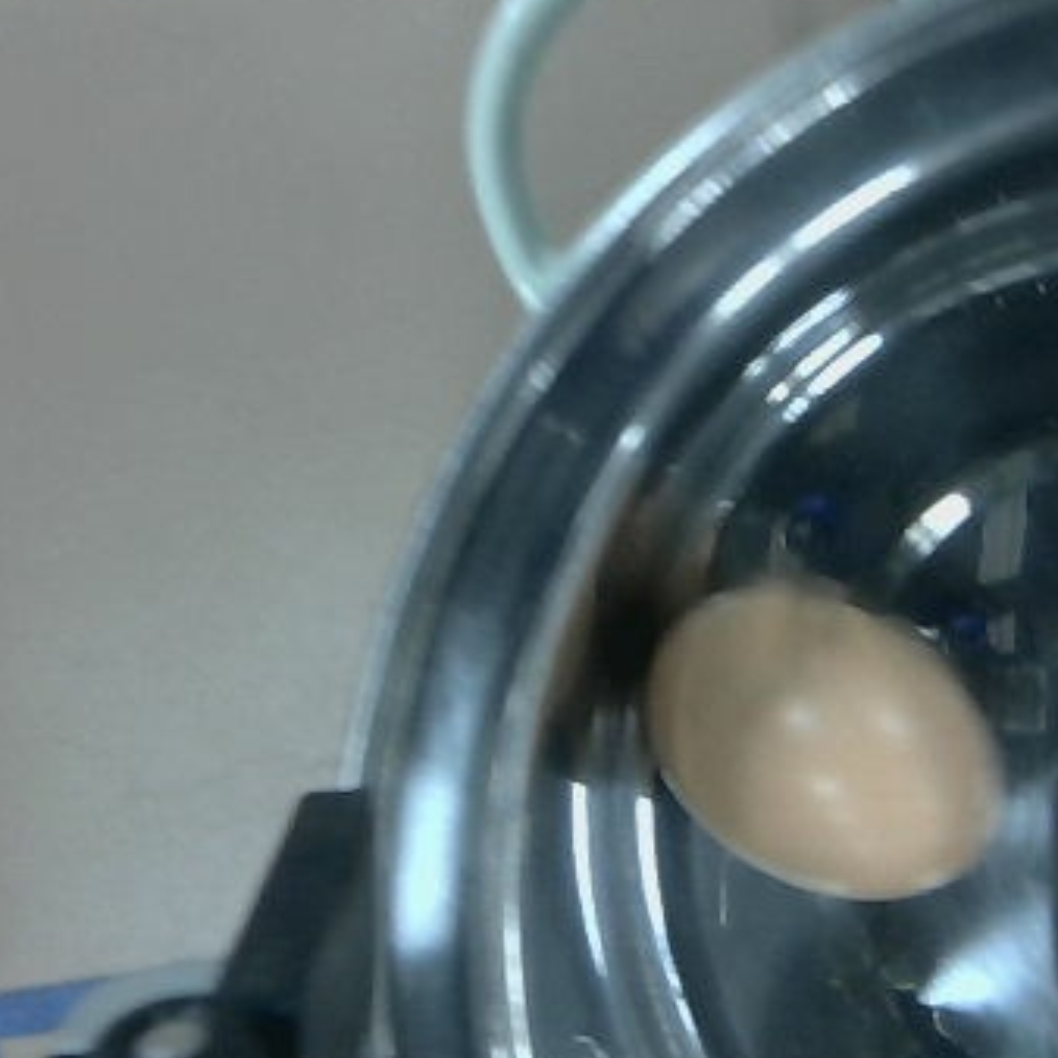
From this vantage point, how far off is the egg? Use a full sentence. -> Along the camera's viewing axis, the egg is 22.5 cm out.
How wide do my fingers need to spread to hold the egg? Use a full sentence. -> The estimated width of the egg is 4.4 cm.
